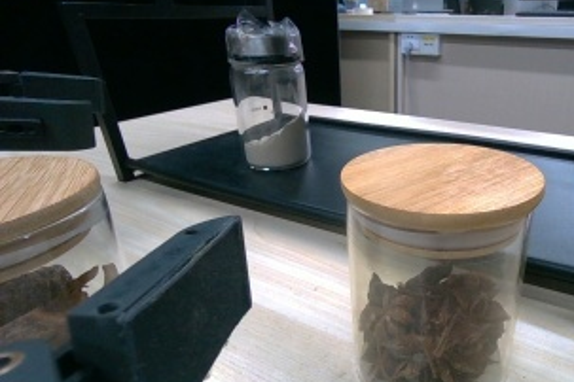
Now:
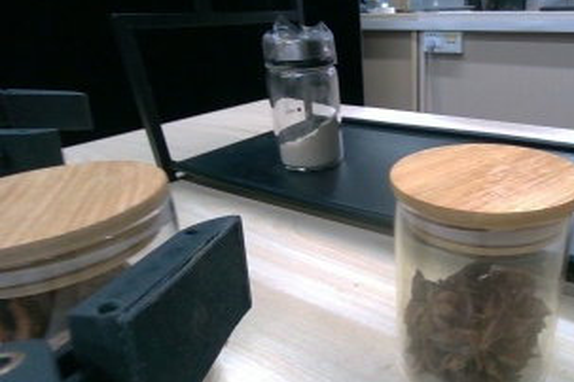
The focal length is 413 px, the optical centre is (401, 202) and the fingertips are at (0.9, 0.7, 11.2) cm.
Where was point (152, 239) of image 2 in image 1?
[80, 240]
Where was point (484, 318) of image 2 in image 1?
[438, 324]
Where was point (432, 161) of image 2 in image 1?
[386, 161]
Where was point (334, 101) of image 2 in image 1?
[300, 99]
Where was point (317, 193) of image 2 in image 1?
[281, 194]
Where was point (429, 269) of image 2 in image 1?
[385, 272]
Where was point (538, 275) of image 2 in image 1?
[497, 278]
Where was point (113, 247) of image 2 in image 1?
[30, 249]
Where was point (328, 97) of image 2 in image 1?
[295, 95]
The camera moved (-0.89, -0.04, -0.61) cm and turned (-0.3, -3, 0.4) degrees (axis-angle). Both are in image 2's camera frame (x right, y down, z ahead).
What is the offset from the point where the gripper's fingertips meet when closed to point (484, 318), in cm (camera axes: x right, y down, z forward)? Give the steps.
In image 1: (438, 324)
Lens distortion: small
Corrected for the turn = (438, 324) rotated by (0.3, 3, -0.4) degrees = (461, 322)
Parallax in x = 461 − 484 = -23 px
Pixels from centre = 461 − 401 = 60 px
Depth = (focal length × move right − pixels from centre × move ahead) ÷ parallax = (413 × (-0.89) − 60 × (-0.61)) ÷ (-23) = (-367.57 − (-36.6)) ÷ (-23) = -330.97 ÷ (-23) = 14.4 cm
Right of the camera = (x − centre x) × depth ÷ focal length = (484 − 401) × 14.4 ÷ 413 = 2.9 cm
Down from the camera = (y − centre y) × depth ÷ focal length = (318 − 202) × 14.4 ÷ 413 = 4.0 cm
Offset = (right, down, depth) − fingertips = (2.9, 4.0, 14.4) − (0.9, 0.7, 11.2) = (2.0, 3.3, 3.2) cm
If I closed now, would that point be between the fingertips? no
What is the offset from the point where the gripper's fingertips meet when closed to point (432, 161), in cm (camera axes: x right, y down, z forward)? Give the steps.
In image 1: (386, 161)
Lens distortion: small
Corrected for the turn = (386, 161) rotated by (0.3, 3, -0.4) degrees = (407, 159)
Parallax in x = 407 − 432 = -25 px
Pixels from centre = 407 − 401 = 6 px
Depth = (focal length × move right − pixels from centre × move ahead) ÷ parallax = (413 × (-0.89) − 6 × (-0.61)) ÷ (-25) = (-367.57 − (-3.66)) ÷ (-25) = -363.91 ÷ (-25) = 14.6 cm
Right of the camera = (x − centre x) × depth ÷ focal length = (432 − 401) × 14.6 ÷ 413 = 1.1 cm
Down from the camera = (y − centre y) × depth ÷ focal length = (161 − 202) × 14.6 ÷ 413 = -1.4 cm
Offset = (right, down, depth) − fingertips = (1.1, -1.4, 14.6) − (0.9, 0.7, 11.2) = (0.2, -2.1, 3.4) cm
If I closed now, would that point be between the fingertips? no
